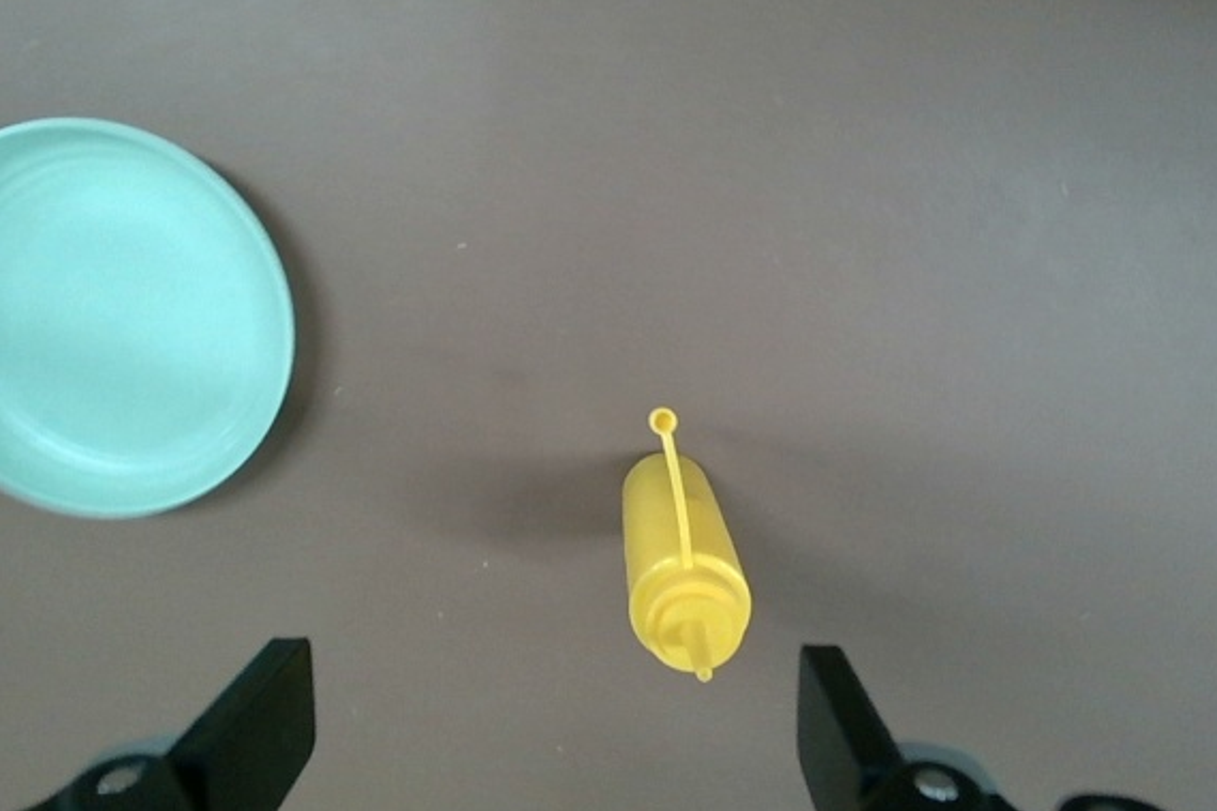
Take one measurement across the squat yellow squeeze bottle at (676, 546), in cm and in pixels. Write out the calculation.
Actual span ~ 4.6 cm
Endpoints: (624, 566), (727, 528)
Span in pixels = sqrt((727 - 624)**2 + (566 - 528)**2) = 110 px
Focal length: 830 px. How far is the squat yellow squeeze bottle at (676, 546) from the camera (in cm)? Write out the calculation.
Depth = focal length * actual span / span in pixels = 830 * 4.6 / 110 = 34.7 cm
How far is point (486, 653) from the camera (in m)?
0.47
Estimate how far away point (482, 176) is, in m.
0.42
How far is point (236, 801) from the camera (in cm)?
12.0
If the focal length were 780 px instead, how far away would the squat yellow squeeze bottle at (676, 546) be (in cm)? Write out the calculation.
Depth = focal length * actual span / span in pixels = 780 * 4.6 / 110 = 32.6 cm
